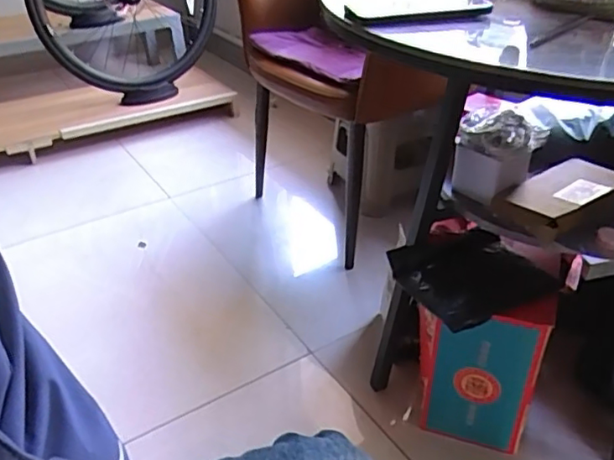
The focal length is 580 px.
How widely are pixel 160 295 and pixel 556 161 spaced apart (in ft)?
3.065

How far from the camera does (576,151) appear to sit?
0.914 m

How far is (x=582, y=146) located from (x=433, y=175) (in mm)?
617

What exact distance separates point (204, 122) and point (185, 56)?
248 mm

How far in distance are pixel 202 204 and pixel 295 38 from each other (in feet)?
2.225

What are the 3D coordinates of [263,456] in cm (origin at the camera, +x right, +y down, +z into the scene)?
(-3.2, 16.9, 43.5)

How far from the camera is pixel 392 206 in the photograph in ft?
5.403

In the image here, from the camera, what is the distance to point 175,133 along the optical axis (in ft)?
7.254

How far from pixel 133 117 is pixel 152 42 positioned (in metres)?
0.646

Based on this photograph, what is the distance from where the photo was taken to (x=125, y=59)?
7.588 ft

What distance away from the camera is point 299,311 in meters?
1.318

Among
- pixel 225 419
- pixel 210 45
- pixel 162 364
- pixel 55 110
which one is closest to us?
pixel 225 419

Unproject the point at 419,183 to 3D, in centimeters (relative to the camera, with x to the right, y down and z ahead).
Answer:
(30.6, -12.6, 157.8)

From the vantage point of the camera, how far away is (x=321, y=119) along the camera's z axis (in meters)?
1.893

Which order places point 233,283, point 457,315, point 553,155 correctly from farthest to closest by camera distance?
1. point 233,283
2. point 553,155
3. point 457,315

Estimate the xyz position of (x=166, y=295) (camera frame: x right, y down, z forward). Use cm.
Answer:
(-33.9, 15.9, 140.4)

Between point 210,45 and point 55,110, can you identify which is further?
point 210,45

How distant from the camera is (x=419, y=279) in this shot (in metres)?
0.909

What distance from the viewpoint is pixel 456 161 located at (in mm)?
897

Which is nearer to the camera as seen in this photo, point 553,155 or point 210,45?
point 553,155

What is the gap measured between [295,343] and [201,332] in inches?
8.44

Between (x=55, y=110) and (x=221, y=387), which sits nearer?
(x=221, y=387)

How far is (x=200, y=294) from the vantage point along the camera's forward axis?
137.5cm
